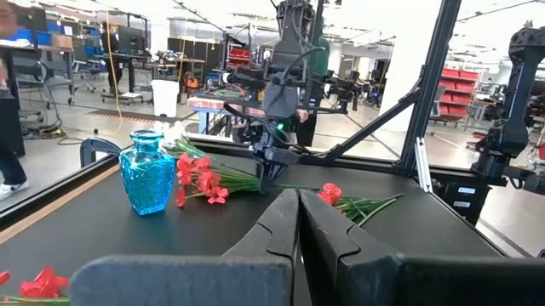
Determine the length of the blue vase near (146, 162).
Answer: Around 0.134 m, longest side.
